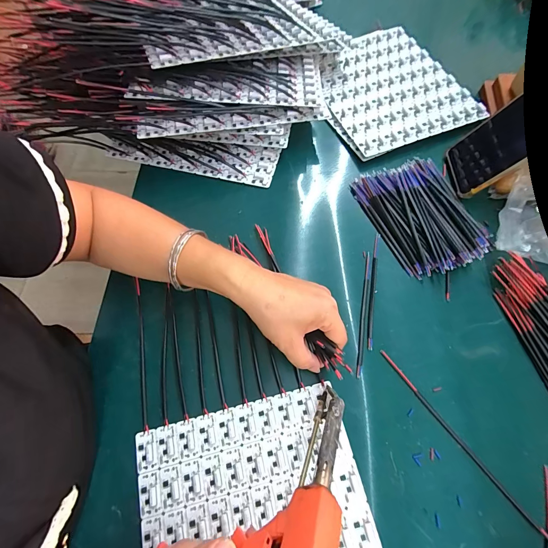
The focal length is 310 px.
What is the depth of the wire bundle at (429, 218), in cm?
37.5
